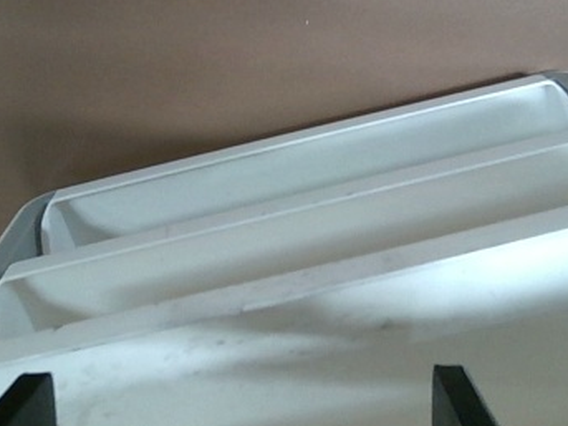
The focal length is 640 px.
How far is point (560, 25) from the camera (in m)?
0.315
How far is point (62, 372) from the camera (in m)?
0.189
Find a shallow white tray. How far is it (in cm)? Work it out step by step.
Pixel: (509, 111)
Endpoints: (42, 224), (567, 97)
Apparent span = √((567 − 42)² + (224 − 97)²) = 540 px
Physical span ≈ 25.4 cm
Depth = focal length × physical span / apparent span = 640 × 25.4 / 540 = 30.1 cm
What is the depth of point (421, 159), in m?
0.307
